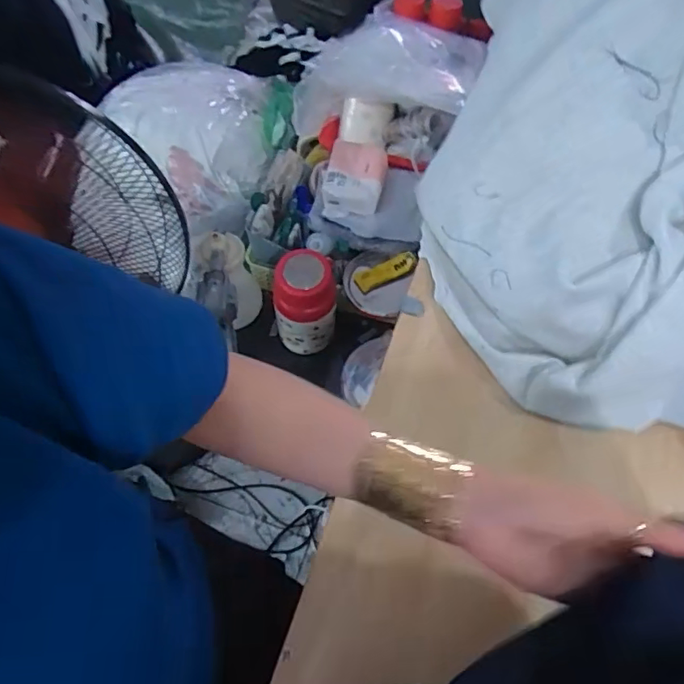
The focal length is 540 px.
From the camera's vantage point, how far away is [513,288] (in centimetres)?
53.2

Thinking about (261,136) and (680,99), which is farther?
(261,136)

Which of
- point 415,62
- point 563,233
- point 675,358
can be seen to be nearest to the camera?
point 675,358

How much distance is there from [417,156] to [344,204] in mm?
176

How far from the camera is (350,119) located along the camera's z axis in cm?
101.3

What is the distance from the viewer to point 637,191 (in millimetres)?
534

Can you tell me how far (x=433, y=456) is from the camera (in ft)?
1.105

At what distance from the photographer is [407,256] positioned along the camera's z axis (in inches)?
35.65

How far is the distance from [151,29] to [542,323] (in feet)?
7.815

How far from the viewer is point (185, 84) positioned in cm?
144.8

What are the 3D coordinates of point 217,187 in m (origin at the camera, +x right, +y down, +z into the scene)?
(-0.301, -0.371, 1.302)

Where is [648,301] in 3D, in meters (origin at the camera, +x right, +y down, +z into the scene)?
(0.277, -0.036, 0.487)

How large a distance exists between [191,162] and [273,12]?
4.855 feet

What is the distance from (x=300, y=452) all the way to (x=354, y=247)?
0.615 m

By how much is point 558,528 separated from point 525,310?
27.3cm

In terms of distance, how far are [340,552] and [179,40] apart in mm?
2331

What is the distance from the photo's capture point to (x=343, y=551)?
1.538ft

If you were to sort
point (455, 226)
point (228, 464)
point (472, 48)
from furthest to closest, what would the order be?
point (228, 464), point (472, 48), point (455, 226)

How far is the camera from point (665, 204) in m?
0.521

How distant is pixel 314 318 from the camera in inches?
32.87

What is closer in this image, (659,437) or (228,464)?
(659,437)

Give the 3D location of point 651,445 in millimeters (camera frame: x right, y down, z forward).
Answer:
(295, 98, 516)

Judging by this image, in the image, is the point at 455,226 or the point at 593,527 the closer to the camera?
the point at 593,527
